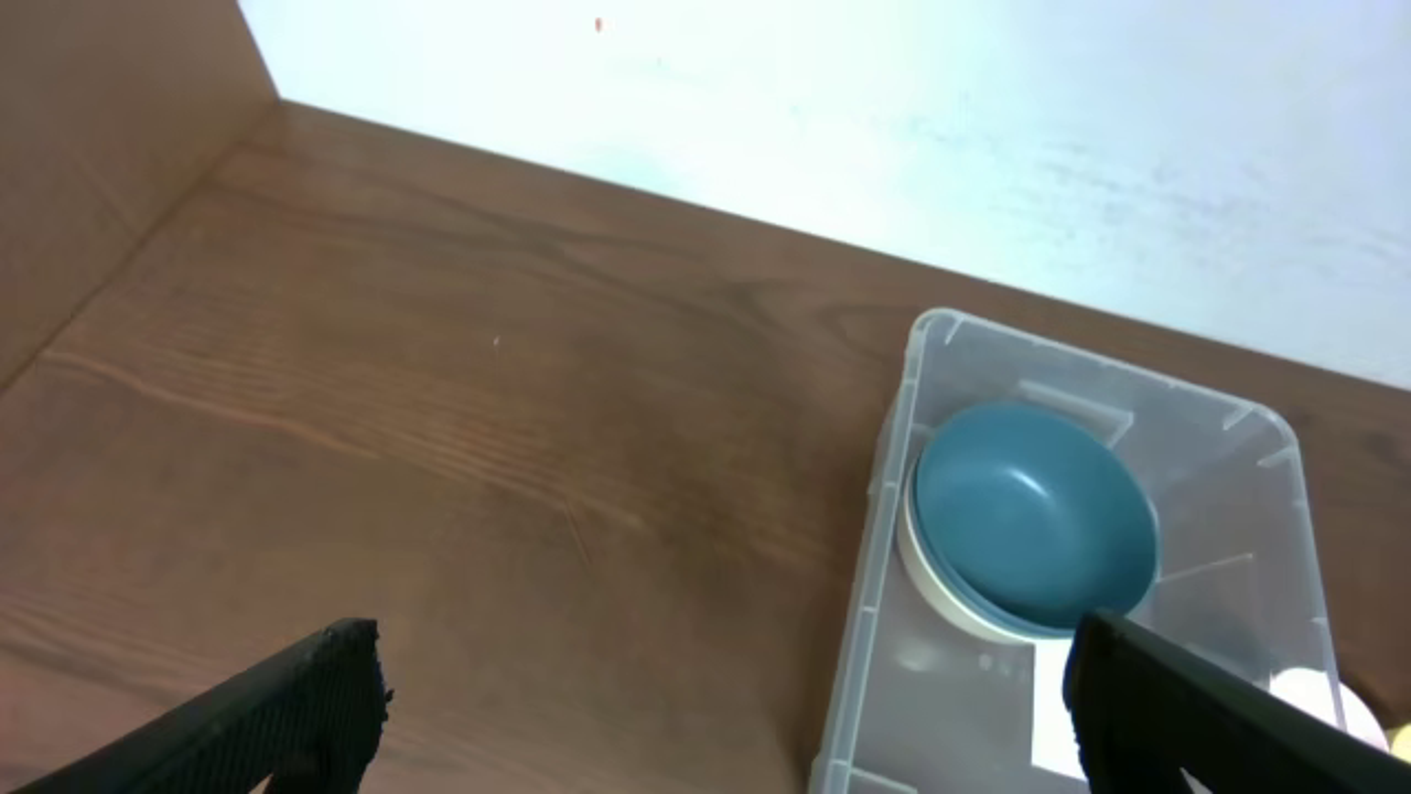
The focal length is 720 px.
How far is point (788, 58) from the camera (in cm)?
57.7
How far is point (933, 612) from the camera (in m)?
0.53
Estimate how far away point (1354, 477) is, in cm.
65.2
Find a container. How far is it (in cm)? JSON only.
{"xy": [949, 717], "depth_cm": 49.4}
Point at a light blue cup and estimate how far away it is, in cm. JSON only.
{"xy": [1030, 543], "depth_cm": 53.0}
